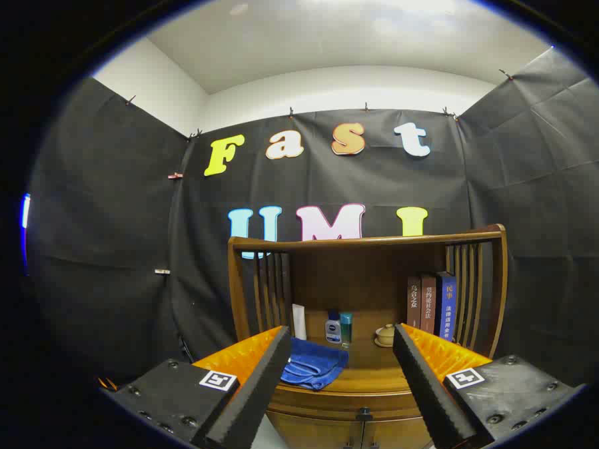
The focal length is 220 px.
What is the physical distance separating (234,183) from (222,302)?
0.827 metres

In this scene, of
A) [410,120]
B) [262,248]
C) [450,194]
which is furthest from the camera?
[410,120]

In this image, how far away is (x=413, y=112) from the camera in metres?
1.301

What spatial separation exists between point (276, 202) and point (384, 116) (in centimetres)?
105.7

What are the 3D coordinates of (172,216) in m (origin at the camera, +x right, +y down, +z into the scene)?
(-0.864, -0.077, 1.295)

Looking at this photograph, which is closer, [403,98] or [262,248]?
[262,248]

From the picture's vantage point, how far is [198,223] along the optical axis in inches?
50.27

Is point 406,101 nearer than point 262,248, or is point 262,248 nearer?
point 262,248

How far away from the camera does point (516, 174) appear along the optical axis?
0.652m

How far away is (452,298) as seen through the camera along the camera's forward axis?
425 millimetres

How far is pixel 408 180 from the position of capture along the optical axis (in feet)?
3.663

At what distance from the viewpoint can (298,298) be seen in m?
0.739

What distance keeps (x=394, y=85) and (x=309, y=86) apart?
2.525ft

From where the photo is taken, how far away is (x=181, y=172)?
1412 millimetres

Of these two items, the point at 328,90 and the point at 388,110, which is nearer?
the point at 388,110

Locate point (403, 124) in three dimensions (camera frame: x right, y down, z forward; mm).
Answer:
(689, -841, 1271)

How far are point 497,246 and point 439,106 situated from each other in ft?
5.564

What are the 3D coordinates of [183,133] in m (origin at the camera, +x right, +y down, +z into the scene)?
(-1.065, -0.908, 1.560)

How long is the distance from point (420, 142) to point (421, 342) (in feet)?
4.853

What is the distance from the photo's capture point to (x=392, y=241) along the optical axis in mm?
350

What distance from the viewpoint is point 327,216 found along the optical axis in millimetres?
1157

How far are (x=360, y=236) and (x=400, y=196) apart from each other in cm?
34.7

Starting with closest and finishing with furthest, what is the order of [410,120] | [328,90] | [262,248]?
[262,248] → [410,120] → [328,90]
